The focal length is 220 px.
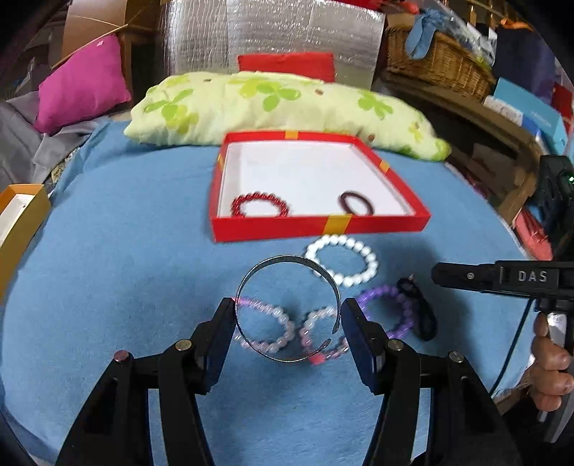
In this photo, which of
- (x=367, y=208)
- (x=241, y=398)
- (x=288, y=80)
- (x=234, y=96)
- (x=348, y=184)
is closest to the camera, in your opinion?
(x=241, y=398)

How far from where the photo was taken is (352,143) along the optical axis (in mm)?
415

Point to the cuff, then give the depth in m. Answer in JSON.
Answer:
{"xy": [287, 308], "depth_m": 0.175}

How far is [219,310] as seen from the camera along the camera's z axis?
4.01 inches

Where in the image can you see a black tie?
(420, 308)

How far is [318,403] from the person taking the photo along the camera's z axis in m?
0.129

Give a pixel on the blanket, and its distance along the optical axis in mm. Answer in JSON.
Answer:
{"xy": [126, 233], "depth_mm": 214}

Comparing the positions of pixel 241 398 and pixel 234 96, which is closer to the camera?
pixel 241 398

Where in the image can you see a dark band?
[356, 203]

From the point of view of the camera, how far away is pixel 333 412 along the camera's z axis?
4.92 inches

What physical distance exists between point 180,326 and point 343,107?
457 mm

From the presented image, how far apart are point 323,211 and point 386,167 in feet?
0.545

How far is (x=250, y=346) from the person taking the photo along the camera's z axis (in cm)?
15.1

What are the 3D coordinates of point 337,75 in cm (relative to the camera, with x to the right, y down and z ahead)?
(22.9, -77.9, 75.9)

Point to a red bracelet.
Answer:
(259, 205)

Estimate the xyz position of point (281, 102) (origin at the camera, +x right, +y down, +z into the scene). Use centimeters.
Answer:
(-1.1, -27.6, 35.8)

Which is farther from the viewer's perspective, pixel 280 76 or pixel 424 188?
pixel 280 76

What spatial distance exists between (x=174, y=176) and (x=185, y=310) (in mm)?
235

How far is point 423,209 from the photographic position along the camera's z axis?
0.826 feet

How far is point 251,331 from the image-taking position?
160 millimetres

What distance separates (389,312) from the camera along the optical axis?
0.578 ft
